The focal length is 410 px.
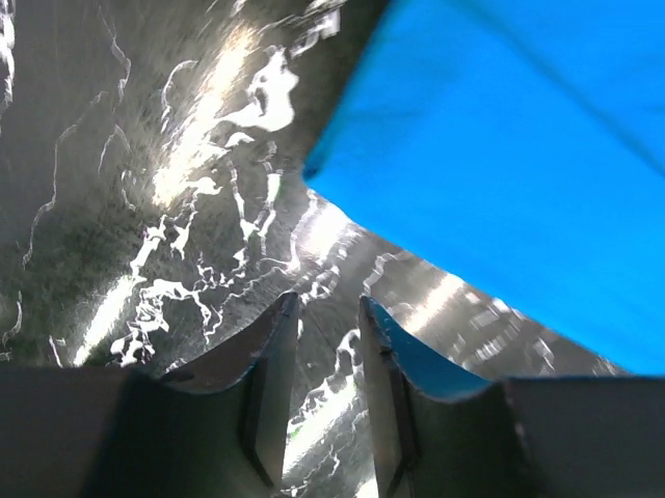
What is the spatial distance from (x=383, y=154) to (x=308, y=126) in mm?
43

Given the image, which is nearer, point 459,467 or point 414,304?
point 459,467

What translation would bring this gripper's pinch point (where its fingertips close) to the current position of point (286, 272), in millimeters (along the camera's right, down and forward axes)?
(-28, -7, 106)

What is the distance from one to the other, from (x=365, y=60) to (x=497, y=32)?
0.206 feet

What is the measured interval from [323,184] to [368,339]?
4.55 inches

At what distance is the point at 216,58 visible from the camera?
19.8cm

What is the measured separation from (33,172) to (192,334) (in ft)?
0.448

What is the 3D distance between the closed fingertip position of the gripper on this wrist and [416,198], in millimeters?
98

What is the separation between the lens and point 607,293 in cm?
25.5

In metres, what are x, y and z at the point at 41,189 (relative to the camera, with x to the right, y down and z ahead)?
(-0.170, -0.037, 0.232)

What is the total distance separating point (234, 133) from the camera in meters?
0.215

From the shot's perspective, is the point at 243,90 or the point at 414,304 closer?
the point at 243,90

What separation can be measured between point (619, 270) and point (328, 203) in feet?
0.602

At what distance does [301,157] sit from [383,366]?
0.159 meters

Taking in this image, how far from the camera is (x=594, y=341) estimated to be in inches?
10.81

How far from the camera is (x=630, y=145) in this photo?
21.1cm

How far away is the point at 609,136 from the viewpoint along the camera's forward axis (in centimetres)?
20.9

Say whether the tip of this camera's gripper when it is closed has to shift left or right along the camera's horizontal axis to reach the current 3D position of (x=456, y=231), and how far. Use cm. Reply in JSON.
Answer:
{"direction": "right", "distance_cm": 7.3}

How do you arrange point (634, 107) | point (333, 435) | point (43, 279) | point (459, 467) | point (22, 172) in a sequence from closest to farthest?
1. point (459, 467)
2. point (634, 107)
3. point (22, 172)
4. point (43, 279)
5. point (333, 435)

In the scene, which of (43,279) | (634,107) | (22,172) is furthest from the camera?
(43,279)

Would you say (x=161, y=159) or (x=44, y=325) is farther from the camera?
(x=44, y=325)

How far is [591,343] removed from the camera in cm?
27.6

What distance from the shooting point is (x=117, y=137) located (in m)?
0.217

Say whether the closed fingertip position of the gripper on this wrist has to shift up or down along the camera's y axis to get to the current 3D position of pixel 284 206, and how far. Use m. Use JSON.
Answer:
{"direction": "up", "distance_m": 0.046}

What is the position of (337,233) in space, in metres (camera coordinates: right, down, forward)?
(0.002, -0.011, 0.242)

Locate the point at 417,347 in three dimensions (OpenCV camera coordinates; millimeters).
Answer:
(19, 22, 95)

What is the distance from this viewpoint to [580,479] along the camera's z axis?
0.094ft
